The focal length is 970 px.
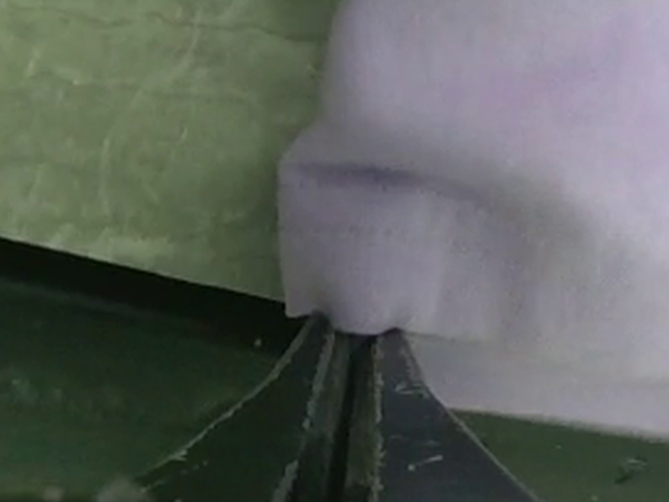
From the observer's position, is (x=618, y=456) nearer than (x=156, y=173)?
No

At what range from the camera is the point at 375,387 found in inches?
4.21

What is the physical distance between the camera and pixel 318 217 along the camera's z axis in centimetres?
13.5

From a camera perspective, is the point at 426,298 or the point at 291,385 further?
the point at 426,298

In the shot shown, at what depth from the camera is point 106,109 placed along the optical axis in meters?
0.12

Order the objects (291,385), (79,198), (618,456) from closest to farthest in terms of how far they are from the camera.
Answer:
(291,385) → (79,198) → (618,456)

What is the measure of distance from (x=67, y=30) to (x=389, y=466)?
0.07 metres

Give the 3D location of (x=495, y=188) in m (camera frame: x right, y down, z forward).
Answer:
(0.023, -0.009, 0.135)

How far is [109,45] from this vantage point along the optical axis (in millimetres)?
120

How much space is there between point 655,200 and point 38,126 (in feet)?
0.28

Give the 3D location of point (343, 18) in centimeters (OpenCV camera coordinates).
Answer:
(0.1, -3.0, 12.3)

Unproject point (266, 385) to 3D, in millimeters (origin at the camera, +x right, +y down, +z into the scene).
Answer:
(-7, 15, 109)

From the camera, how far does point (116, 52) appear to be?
12.1cm

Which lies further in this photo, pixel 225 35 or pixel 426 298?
pixel 426 298

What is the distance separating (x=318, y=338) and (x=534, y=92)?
4.4 cm

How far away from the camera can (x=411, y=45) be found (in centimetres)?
12.3

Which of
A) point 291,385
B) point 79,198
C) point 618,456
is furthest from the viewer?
point 618,456

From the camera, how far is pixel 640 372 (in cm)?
15.7

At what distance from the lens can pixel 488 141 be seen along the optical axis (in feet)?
0.43

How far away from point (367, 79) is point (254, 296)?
0.131ft

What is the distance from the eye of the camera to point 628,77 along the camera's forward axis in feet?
0.43

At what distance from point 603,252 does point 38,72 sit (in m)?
0.08

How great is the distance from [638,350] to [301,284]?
0.06m
